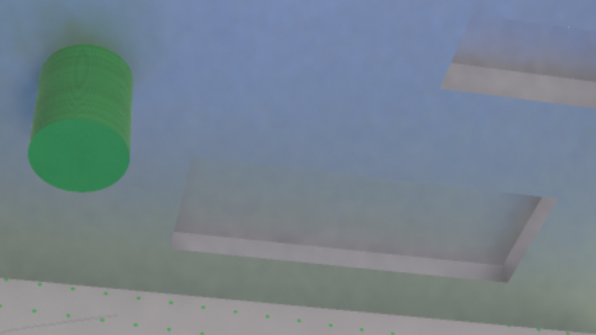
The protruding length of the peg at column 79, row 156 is 2.6 cm.
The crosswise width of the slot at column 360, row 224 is 3.6 cm.
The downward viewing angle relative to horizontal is 42°.
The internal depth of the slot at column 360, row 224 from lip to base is 0.6 cm.
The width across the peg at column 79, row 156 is 2.2 cm.
